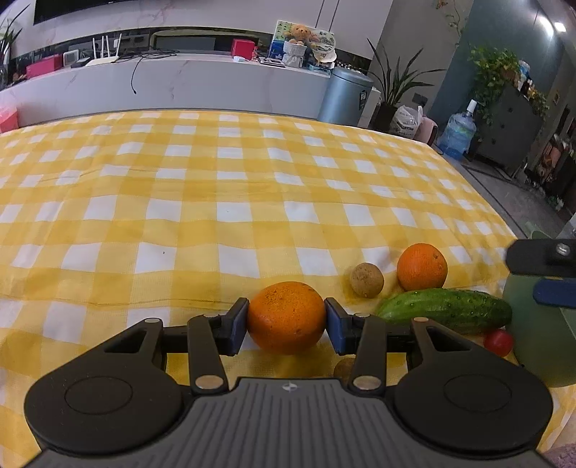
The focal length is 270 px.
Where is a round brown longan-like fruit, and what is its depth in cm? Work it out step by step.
Position in the image: (366, 280)
Opposite edges: (351, 288), (382, 273)
Span in the image = sqrt((382 - 351)**2 + (288 - 273)**2) = 34 px
True span ~ 2.6 cm
Distance from the camera = focal length * true span / span in the image = 270 * 2.6 / 34 = 20.6 cm
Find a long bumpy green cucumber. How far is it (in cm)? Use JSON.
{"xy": [446, 310], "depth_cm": 16.4}
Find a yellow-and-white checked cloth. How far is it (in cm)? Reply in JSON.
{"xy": [223, 202], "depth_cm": 23.6}
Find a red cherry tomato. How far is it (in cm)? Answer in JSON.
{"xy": [498, 343], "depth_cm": 17.2}
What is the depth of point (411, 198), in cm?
32.7
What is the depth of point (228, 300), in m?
0.17
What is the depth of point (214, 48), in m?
1.35
